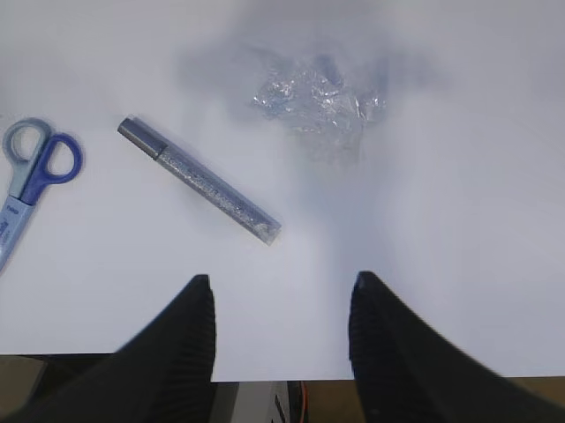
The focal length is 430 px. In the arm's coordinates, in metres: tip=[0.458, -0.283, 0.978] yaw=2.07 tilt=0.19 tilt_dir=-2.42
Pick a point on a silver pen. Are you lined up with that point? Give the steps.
Silver pen: pixel (161, 150)
Where the gripper would land: (286, 168)
Error right in the picture ≈ -0.084 m
Error up in the picture ≈ 0.013 m
Picture right, in the arm's axes = (cos(yaw), sin(yaw)) = (cos(2.07), sin(2.07)) = (-0.479, 0.878)
Picture up, in the arm's axes = (-sin(yaw), cos(yaw)) = (-0.878, -0.479)
Move = error right × picture right + error up × picture up = -0.084 × (-0.479, 0.878) + 0.013 × (-0.878, -0.479) = (0.029, -0.080) m
Goal = tip + move = (0.458, -0.283) + (0.029, -0.080) = (0.487, -0.363) m
Distance to move = √(0.029² + (-0.080)²) = 0.085 m
Lined up (within 0.02 m)? 0.085 ≥ 0.02, so no
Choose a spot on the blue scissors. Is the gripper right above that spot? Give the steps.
Blue scissors: pixel (32, 178)
Where the gripper would land: (286, 168)
Error right in the picture ≈ -0.176 m
Error up in the picture ≈ -0.008 m
Picture right, in the arm's axes = (cos(yaw), sin(yaw)) = (cos(2.07), sin(2.07)) = (-0.479, 0.878)
Picture up, in the arm's axes = (-sin(yaw), cos(yaw)) = (-0.878, -0.479)
Move = error right × picture right + error up × picture up = -0.176 × (-0.479, 0.878) + (-0.008) × (-0.878, -0.479) = (0.091, -0.151) m
Goal = tip + move = (0.458, -0.283) + (0.091, -0.151) = (0.549, -0.434) m
Distance to move = √(0.091² + (-0.151)²) = 0.176 m
Lined up (within 0.02 m)? 0.176 ≥ 0.02, so no
